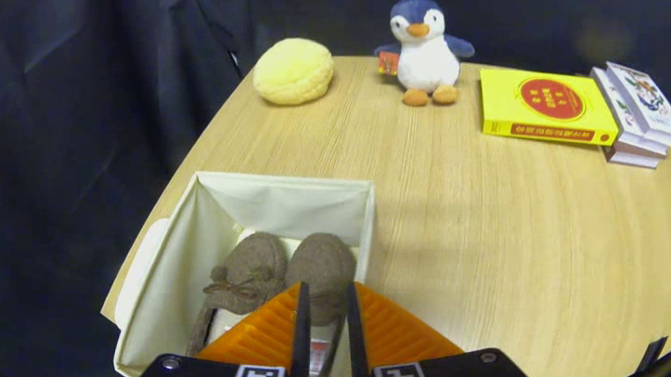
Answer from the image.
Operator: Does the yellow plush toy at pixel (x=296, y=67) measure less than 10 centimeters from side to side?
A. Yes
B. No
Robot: B
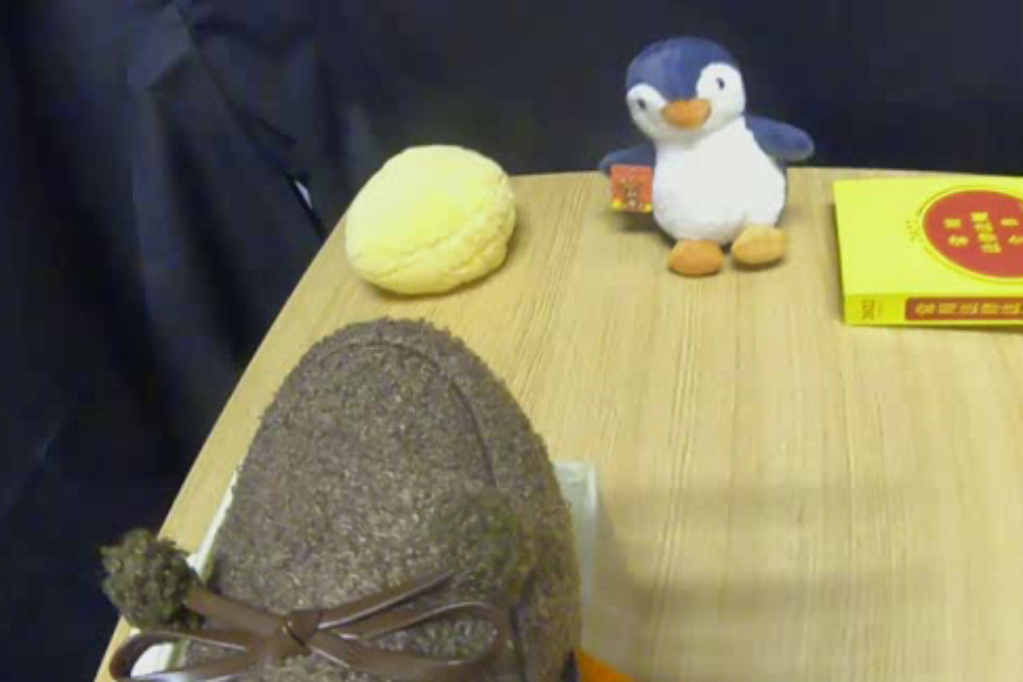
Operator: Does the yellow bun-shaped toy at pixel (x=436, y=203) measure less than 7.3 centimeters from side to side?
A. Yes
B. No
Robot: B
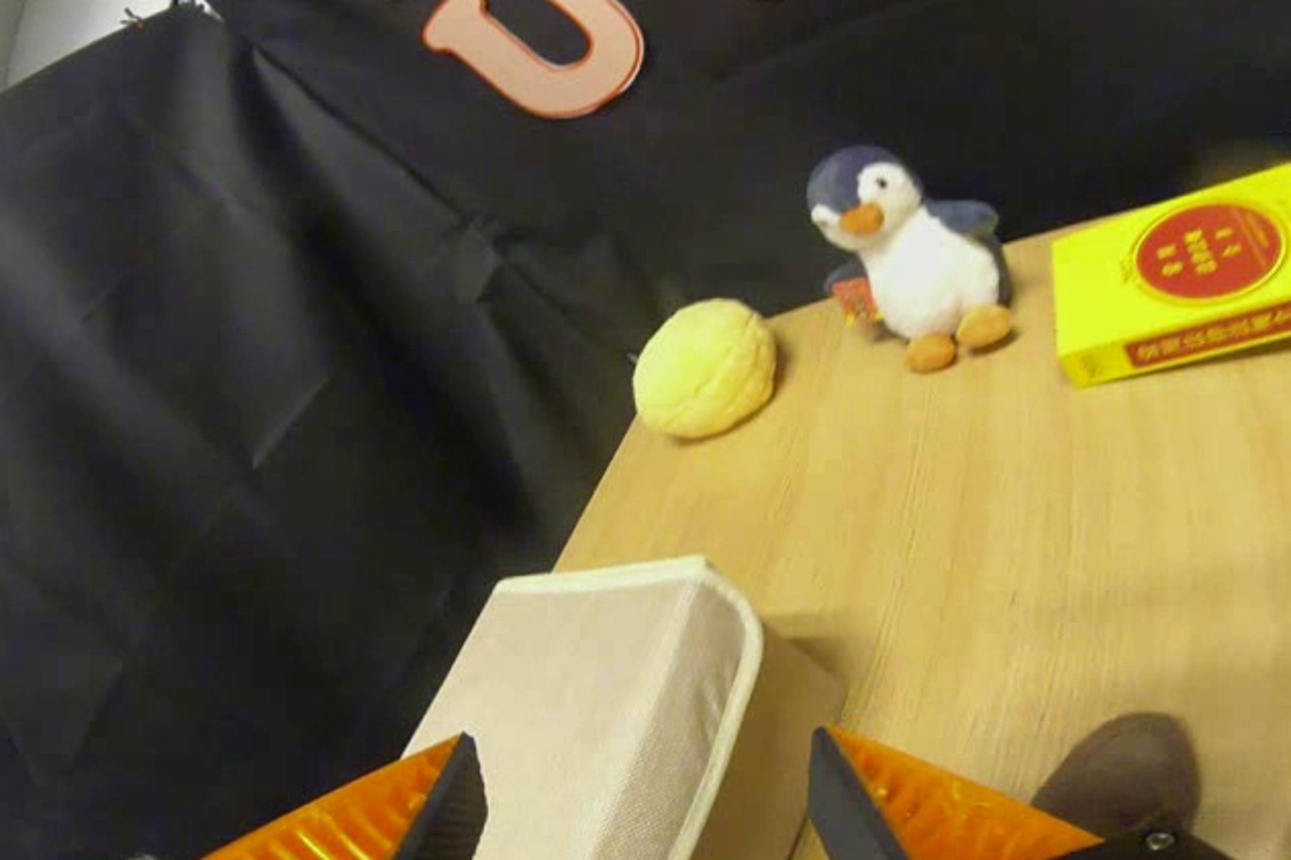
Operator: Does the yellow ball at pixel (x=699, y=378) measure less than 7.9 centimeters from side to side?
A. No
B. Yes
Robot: A
